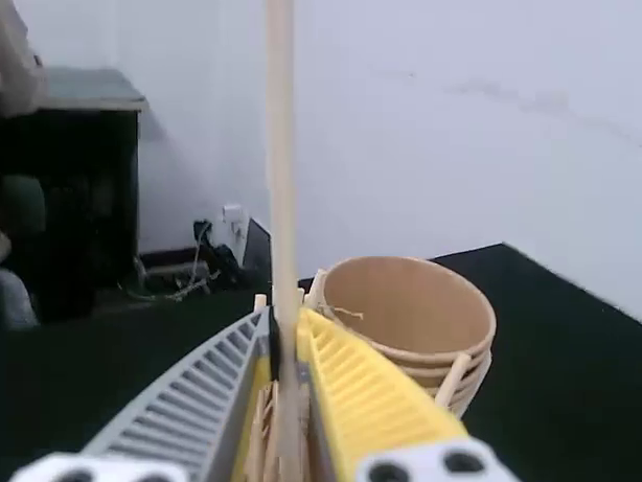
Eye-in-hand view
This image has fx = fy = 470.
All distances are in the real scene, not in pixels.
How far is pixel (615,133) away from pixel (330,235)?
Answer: 578 millimeters
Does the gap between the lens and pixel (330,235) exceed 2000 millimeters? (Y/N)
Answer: N
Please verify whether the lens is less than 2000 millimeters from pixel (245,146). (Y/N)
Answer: Y
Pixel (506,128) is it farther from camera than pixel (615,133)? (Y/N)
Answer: Y
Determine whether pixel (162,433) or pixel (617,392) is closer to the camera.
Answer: Pixel (162,433)
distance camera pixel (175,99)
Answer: 1391 millimeters
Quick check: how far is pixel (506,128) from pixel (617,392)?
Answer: 359 millimeters
